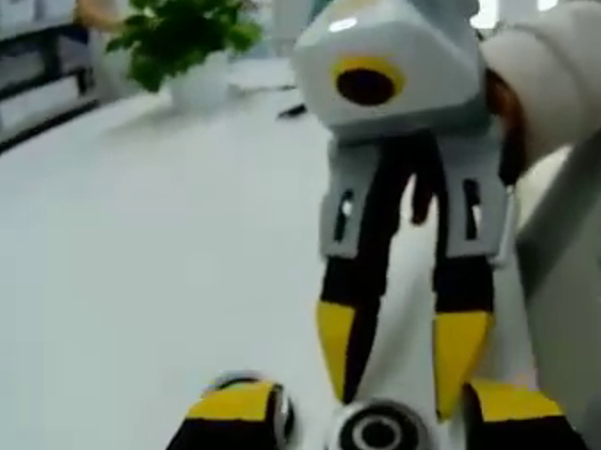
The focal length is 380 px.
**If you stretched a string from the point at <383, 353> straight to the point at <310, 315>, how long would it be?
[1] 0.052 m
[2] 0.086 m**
[1] 0.052 m

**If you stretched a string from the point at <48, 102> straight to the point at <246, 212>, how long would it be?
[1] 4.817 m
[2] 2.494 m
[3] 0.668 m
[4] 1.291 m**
[2] 2.494 m

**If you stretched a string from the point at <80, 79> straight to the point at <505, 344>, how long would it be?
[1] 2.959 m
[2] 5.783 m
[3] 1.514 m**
[1] 2.959 m

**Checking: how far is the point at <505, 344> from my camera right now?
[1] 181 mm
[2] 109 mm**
[1] 181 mm

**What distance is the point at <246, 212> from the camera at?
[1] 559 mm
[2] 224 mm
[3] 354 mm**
[3] 354 mm

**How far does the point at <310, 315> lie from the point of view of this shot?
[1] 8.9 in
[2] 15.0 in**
[1] 8.9 in

